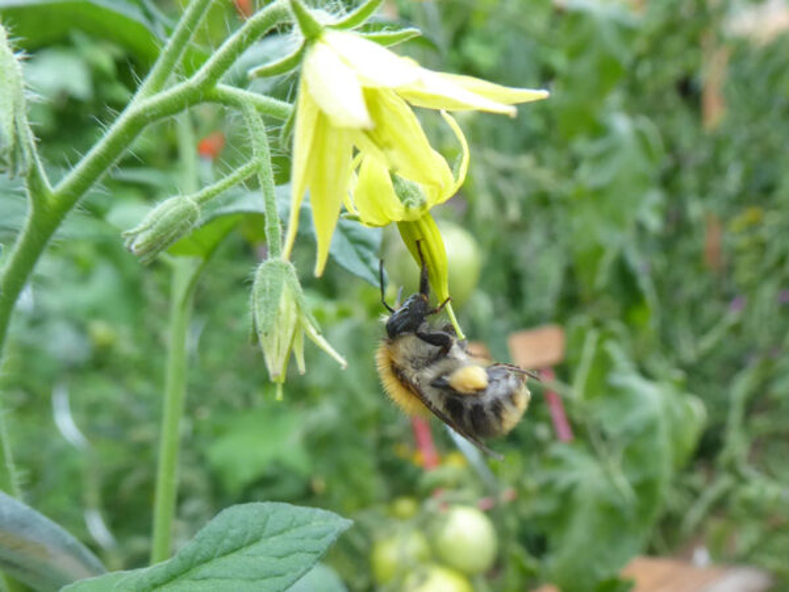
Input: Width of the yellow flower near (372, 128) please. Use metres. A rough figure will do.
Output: I'd estimate 0.02m.
